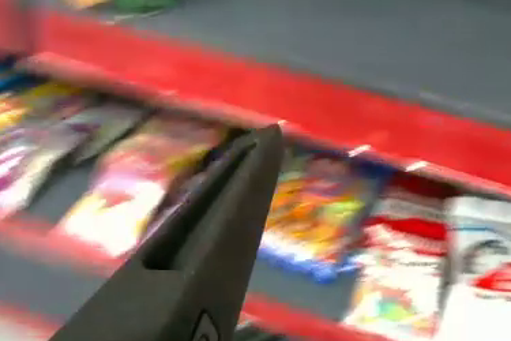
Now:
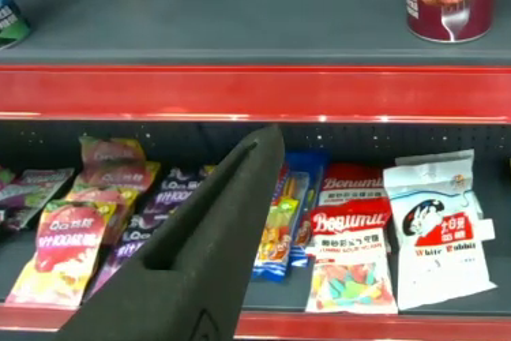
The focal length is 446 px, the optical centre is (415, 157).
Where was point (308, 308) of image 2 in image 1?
[346, 320]
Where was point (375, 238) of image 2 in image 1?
[431, 265]
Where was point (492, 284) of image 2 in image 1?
out of view
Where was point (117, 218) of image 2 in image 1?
[182, 172]
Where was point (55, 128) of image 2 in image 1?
hidden
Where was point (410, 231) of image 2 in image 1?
[469, 269]
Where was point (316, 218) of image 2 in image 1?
[376, 227]
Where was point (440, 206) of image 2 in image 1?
[505, 250]
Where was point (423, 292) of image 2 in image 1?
[467, 336]
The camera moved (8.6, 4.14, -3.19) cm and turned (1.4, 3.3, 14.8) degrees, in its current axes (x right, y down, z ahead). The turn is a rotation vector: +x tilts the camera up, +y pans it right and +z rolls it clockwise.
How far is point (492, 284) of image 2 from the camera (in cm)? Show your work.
Same point in image 1: out of view, so can't triangulate
Depth by eye ≈ 63.1 cm
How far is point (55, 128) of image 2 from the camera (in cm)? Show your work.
Same point in image 1: hidden, so can't triangulate
Depth by eye ≈ 79.7 cm
